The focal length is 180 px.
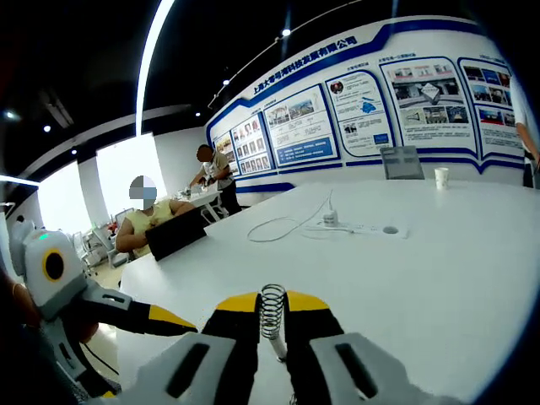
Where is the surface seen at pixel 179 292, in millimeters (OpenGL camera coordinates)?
(-205, -183, -318)

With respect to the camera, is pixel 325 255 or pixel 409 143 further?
pixel 409 143

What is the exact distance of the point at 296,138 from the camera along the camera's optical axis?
255.0 cm

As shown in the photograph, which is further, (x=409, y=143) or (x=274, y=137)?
(x=274, y=137)

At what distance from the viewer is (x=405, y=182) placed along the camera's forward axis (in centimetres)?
69.3

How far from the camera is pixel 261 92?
260.6cm

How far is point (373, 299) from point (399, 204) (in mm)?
417

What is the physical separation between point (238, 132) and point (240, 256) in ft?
11.689

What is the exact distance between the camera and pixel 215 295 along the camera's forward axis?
0.295 metres

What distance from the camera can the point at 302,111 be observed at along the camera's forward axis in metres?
2.267

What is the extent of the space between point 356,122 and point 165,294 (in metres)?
2.292

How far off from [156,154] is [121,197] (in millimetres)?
1403

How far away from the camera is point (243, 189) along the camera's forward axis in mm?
4190

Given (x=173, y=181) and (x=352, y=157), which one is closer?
(x=352, y=157)

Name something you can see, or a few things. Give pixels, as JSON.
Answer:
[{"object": "small metal spring", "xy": [272, 306]}]

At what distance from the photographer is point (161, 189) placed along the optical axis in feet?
12.536

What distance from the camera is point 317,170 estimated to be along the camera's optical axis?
2.507 m

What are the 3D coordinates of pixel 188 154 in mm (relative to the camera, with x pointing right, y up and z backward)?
(-2294, 1464, -4280)
